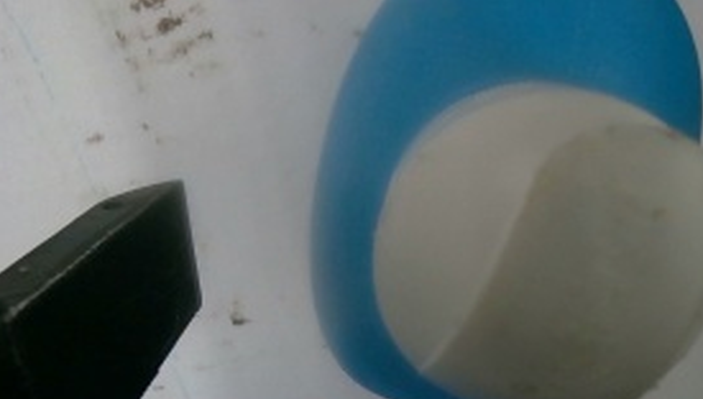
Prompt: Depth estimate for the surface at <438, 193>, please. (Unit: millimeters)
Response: 47mm

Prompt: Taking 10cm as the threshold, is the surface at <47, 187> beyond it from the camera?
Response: yes

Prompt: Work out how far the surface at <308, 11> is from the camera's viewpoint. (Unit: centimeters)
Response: 22cm

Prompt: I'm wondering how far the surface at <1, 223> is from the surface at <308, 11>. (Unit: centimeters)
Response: 17cm

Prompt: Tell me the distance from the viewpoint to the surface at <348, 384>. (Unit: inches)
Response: 11in

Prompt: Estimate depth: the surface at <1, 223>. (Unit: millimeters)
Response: 270mm

